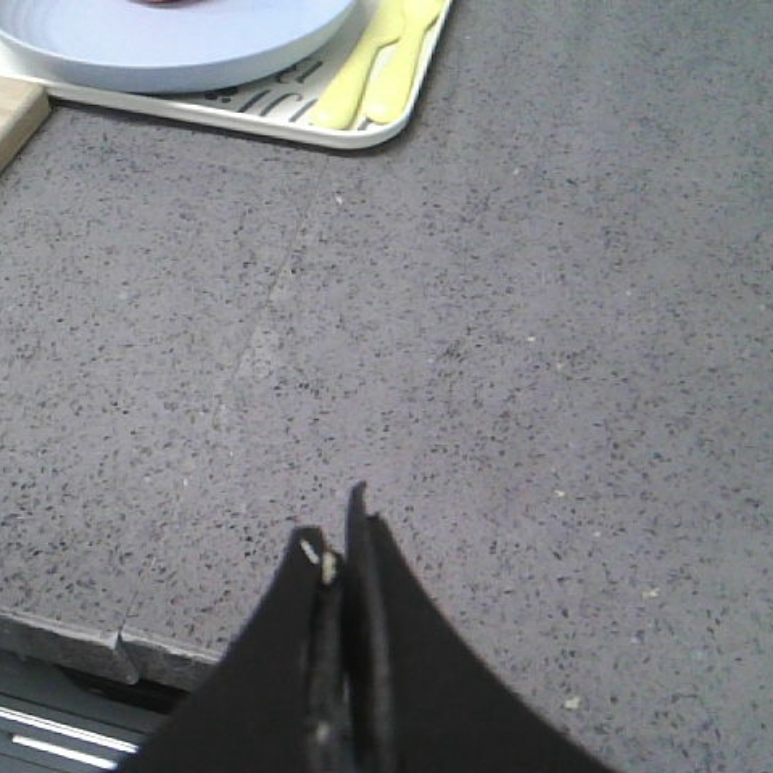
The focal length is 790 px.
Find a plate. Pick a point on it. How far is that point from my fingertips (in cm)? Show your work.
Where the fingertips would meet: at (347, 585), depth ≈ 11.7 cm
Plate: at (136, 47), depth ≈ 46.7 cm
Ahead = object depth − fingertip depth = 46.7 − 11.7 = 35.0 cm
Right of the fingertips ≈ -11.4 cm
Down from the fingertips ≈ -21.9 cm
Total distance = √(ahead² + right² + down²) = √(35.0² + (-11.4)² + (-21.9)²) = 42.8 cm
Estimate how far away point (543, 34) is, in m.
0.488
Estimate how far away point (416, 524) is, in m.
0.275
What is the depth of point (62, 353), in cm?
32.5
